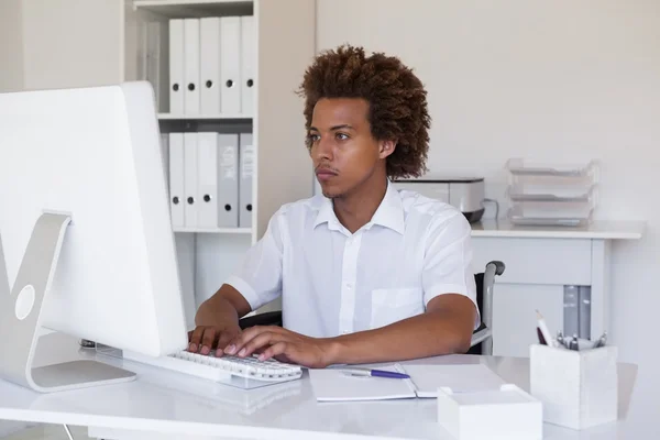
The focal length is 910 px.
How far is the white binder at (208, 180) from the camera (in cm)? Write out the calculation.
Edge pixels: (207, 132), (207, 228)
Real size across the view: about 34.0 cm
Apparent size = 228 - 132 = 96 px
Distance = focal length * real size / apparent size = 910 * 34.0 / 96 = 322.3 cm
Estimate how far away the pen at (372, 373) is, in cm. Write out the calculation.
Edge pixels: (342, 370), (409, 375)
Real size across the view: about 11.2 cm
Apparent size = sqrt((409 - 342)^2 + (375 - 370)^2) = 67 px
Distance = focal length * real size / apparent size = 910 * 11.2 / 67 = 152.1 cm
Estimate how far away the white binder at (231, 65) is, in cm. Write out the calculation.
Edge pixels: (230, 16), (230, 114)
Real size across the view: about 34.1 cm
Apparent size = 114 - 16 = 98 px
Distance = focal length * real size / apparent size = 910 * 34.1 / 98 = 316.6 cm
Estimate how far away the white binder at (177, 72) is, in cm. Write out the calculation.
Edge pixels: (176, 19), (176, 114)
Real size across the view: about 34.0 cm
Apparent size = 114 - 19 = 95 px
Distance = focal length * real size / apparent size = 910 * 34.0 / 95 = 325.7 cm
